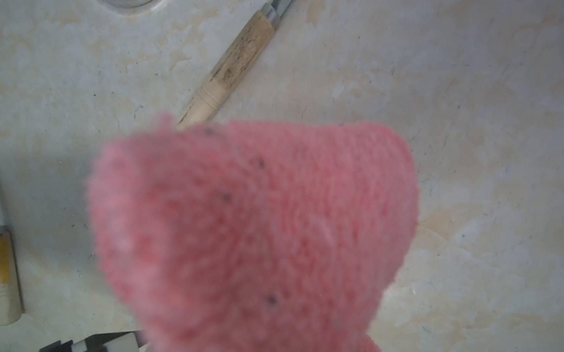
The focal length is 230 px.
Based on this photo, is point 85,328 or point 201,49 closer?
point 201,49

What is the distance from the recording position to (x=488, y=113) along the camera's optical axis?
17.5 cm

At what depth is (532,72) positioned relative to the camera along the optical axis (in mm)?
166

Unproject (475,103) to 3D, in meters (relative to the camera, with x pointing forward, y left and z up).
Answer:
(0.177, -0.150, 0.052)

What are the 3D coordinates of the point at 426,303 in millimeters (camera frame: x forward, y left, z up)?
(202, -133, -110)

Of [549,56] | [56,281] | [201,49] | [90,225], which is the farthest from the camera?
[56,281]

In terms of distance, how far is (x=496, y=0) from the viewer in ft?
0.549

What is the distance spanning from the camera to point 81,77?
0.877ft

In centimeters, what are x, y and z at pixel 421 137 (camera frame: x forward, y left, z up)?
(18.8, -11.6, 3.0)

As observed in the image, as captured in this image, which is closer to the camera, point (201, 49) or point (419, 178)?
point (419, 178)

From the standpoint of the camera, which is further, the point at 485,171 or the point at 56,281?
the point at 56,281

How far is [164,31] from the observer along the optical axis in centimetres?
23.6

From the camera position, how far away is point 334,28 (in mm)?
197

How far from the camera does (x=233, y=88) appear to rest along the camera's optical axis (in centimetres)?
22.2

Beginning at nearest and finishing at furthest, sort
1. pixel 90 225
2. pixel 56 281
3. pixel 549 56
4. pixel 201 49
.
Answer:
pixel 549 56, pixel 201 49, pixel 90 225, pixel 56 281

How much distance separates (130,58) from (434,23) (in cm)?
28.8

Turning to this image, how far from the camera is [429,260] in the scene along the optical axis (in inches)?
7.76

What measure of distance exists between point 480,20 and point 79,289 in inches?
20.36

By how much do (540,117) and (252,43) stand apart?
0.229m

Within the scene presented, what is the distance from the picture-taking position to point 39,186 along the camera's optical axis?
301 mm

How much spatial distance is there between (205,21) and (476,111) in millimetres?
247

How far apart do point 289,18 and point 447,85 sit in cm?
14.1

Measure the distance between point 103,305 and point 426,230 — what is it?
40.5cm
